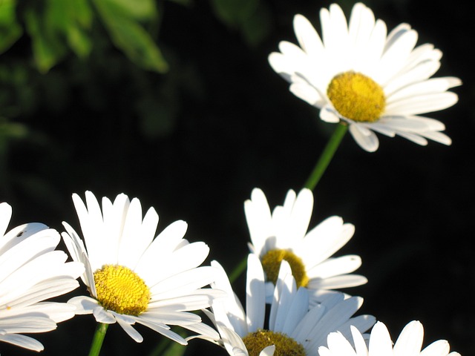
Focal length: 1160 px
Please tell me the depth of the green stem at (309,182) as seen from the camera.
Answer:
33.9 cm or so.
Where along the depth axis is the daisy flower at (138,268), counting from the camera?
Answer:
Its depth is about 31.3 cm.
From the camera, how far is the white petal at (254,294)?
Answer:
I'd estimate 31.7 cm.
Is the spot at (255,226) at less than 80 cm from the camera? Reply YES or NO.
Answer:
YES
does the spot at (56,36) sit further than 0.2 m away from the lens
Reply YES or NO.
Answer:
YES
